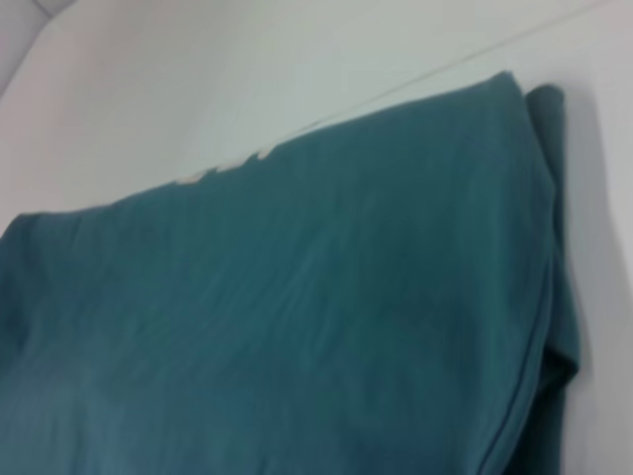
the spot at (x=190, y=192) distance from viewpoint:
46.8 cm
depth reading for the spot at (x=597, y=410):
21.8 cm
straight-line distance the spot at (x=587, y=158) to the spot at (x=233, y=186):
24.4 cm
the spot at (x=412, y=218) depth from viewpoint:
31.2 cm
the spot at (x=331, y=77) depth from viewpoint:
43.9 cm
distance camera to the spot at (x=233, y=186):
43.5 cm
